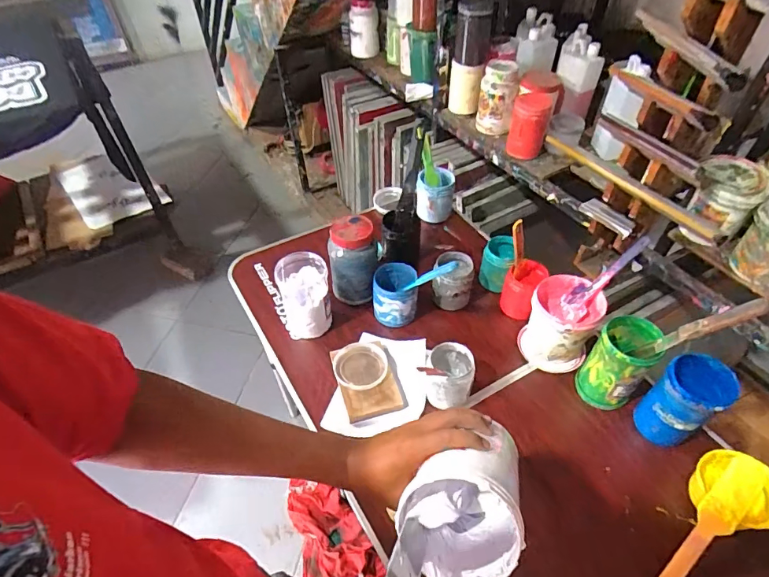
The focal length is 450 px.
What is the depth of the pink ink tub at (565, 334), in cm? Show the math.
Endpoints: (580, 277), (543, 371)
True size ≈ 19.3 cm
Size in pixels = √((580 - 543)² + (371 - 277)²) = 101 px
Distance = focal length · true size / size in pixels = 450 · 19.3 / 101 = 86.0 cm
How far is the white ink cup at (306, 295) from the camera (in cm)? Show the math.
Endpoints: (299, 251), (306, 340)
True size ≈ 17.6 cm
Size in pixels = √((306 - 299)² + (340 - 251)²) = 89 px
Distance = focal length · true size / size in pixels = 450 · 17.6 / 89 = 89.0 cm
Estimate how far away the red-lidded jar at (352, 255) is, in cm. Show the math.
Endpoints: (348, 216), (358, 306)
True size ≈ 18.6 cm
Size in pixels = √((358 - 348)² + (306 - 216)²) = 91 px
Distance = focal length · true size / size in pixels = 450 · 18.6 / 91 = 92.0 cm
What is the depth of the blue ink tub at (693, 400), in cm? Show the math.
Endpoints: (645, 439), (722, 362)
True size ≈ 18.2 cm
Size in pixels = √((722 - 645)² + (439 - 362)²) = 109 px
Distance = focal length · true size / size in pixels = 450 · 18.2 / 109 = 75.1 cm
